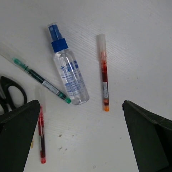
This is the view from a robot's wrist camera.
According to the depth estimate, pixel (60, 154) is 268 mm from the camera.
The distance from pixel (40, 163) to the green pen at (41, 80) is 158 mm.
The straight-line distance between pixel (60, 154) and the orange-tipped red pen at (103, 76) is 170 mm.
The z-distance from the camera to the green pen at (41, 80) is 229 mm.
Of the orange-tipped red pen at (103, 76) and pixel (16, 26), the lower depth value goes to pixel (16, 26).
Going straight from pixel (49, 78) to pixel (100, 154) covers 191 mm.
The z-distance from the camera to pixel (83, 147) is 278 mm.
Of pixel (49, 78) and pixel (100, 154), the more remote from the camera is pixel (100, 154).
